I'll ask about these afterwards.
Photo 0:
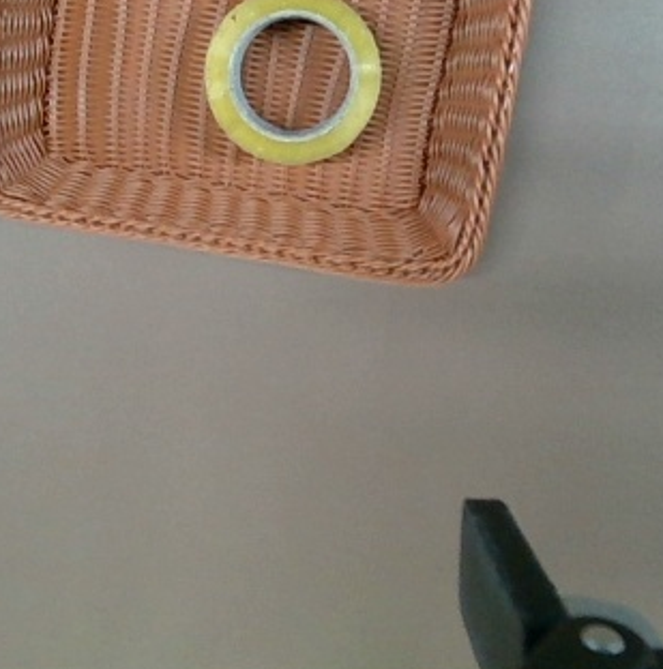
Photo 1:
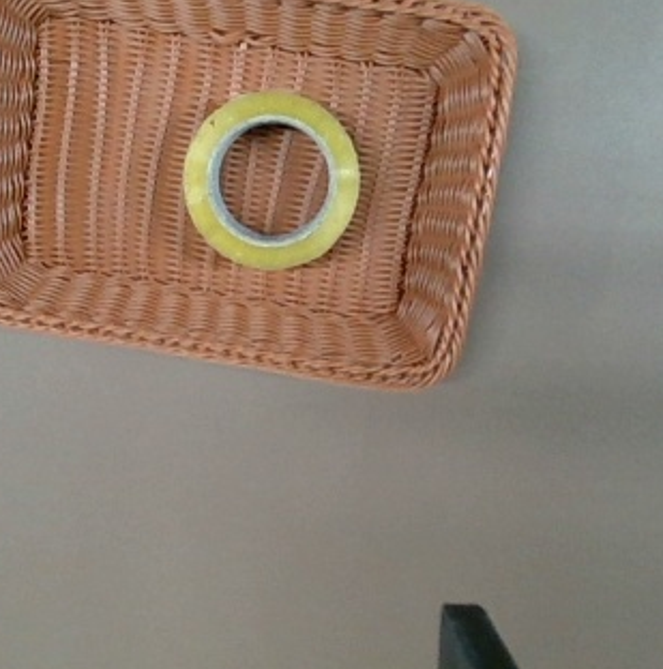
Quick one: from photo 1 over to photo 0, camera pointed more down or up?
down
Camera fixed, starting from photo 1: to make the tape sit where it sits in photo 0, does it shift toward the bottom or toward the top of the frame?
toward the top
